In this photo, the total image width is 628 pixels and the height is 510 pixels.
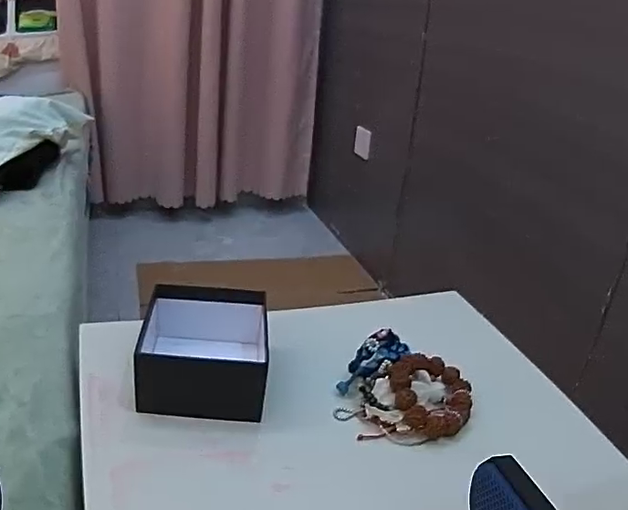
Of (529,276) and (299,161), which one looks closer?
(529,276)

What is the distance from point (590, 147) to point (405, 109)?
25.74 inches

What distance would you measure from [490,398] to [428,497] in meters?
0.149

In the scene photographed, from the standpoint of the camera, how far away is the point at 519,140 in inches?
41.16

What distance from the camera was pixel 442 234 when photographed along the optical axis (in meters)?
1.330

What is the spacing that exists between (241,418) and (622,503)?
326 mm

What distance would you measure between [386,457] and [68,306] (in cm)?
37.4

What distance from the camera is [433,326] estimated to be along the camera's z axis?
1.979ft

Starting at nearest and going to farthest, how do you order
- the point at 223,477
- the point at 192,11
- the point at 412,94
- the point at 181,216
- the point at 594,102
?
the point at 223,477, the point at 594,102, the point at 412,94, the point at 192,11, the point at 181,216

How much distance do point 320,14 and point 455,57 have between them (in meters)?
0.809

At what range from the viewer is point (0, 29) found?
165.7 centimetres

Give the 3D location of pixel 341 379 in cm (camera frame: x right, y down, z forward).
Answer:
(2.7, 11.2, 50.4)

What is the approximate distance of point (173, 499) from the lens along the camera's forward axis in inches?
13.69

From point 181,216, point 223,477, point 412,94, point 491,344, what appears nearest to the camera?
point 223,477

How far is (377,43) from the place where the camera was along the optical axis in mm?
1560

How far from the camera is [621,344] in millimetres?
812

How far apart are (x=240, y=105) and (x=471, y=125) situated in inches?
36.07

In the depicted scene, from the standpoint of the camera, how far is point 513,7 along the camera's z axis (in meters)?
1.009

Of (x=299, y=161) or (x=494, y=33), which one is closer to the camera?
(x=494, y=33)

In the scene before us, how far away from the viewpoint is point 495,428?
0.458 m

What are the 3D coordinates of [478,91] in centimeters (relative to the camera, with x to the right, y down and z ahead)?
(36.4, -35.5, 115.5)

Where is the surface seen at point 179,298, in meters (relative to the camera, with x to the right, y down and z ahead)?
(-0.124, 0.040, 0.507)

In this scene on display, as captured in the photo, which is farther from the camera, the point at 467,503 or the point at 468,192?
the point at 468,192
